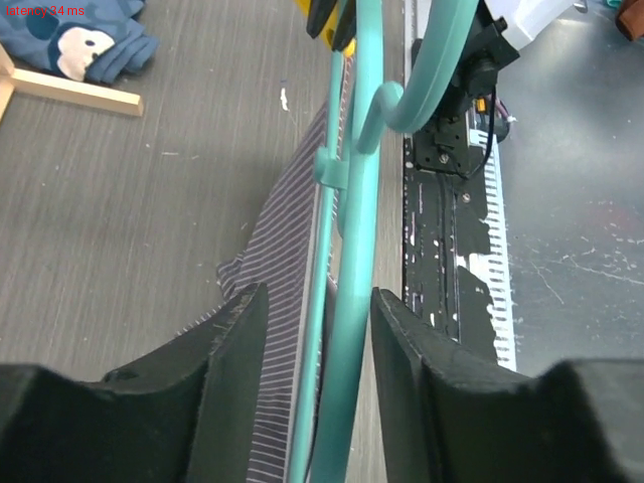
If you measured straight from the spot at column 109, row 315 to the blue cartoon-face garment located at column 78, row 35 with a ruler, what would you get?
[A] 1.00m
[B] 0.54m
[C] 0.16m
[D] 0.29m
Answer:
D
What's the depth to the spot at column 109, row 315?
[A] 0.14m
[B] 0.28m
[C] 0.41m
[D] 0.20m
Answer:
C
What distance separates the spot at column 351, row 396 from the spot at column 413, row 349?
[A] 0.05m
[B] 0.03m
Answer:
A
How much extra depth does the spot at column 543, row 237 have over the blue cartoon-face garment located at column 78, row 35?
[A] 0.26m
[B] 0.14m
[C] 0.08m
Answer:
C
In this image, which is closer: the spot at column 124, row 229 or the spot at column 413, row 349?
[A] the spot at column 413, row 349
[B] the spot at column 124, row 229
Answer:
A
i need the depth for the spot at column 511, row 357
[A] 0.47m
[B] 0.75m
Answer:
A
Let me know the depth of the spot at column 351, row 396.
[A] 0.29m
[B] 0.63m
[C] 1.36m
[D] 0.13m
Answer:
D
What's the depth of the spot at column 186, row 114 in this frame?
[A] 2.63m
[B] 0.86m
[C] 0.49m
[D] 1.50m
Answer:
C
